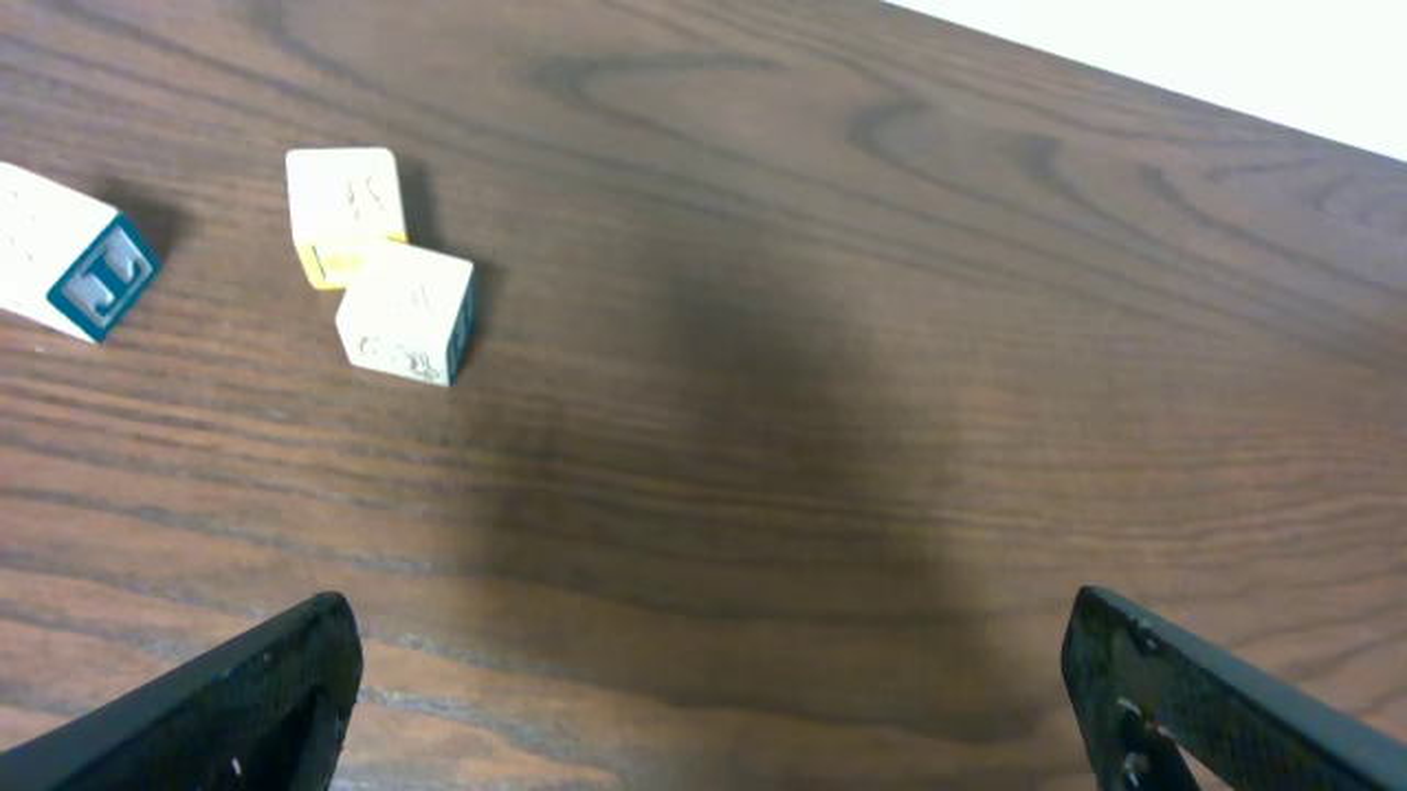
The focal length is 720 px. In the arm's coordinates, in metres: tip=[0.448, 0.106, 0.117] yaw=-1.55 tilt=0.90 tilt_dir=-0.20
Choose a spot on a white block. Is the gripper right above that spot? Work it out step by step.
White block: pixel (407, 304)
Where the gripper would land: (583, 695)
Offset right in the image ≈ -0.061 m
Offset up in the image ≈ 0.099 m
Image right, in the arm's axes = (cos(yaw), sin(yaw)) = (cos(-1.55), sin(-1.55)) = (0.021, -1.000)
Image up, in the arm's axes = (-sin(yaw), cos(yaw)) = (1.000, 0.021)
Move = offset right × image right + offset up × image up = -0.061 × (0.021, -1.000) + 0.099 × (1.000, 0.021) = (0.098, 0.063) m
Goal = tip + move = (0.448, 0.106) + (0.098, 0.063) = (0.546, 0.169) m
Distance to move = √(0.098² + 0.063²) = 0.117 m
Lined up (within 0.02 m)? 0.117 ≥ 0.02, so no
